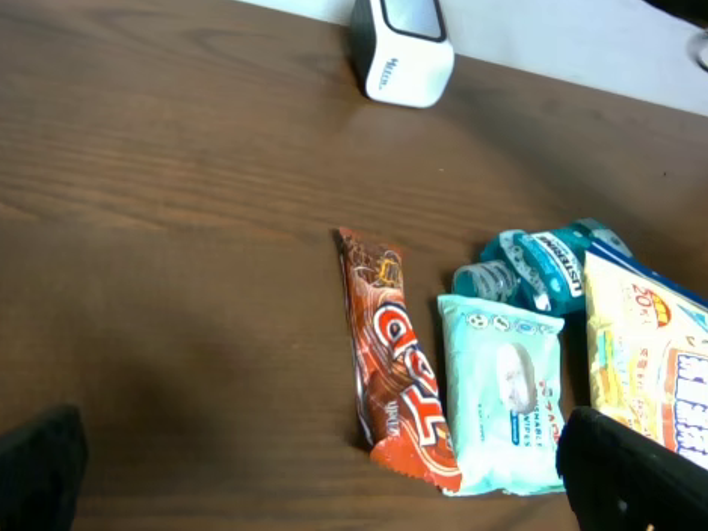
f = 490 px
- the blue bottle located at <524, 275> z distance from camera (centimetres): 34
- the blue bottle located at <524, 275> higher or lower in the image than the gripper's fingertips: higher
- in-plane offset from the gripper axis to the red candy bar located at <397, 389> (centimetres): 4 right, 11 down
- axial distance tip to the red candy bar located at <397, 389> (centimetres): 14
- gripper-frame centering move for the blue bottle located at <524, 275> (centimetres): 14 right, 9 down
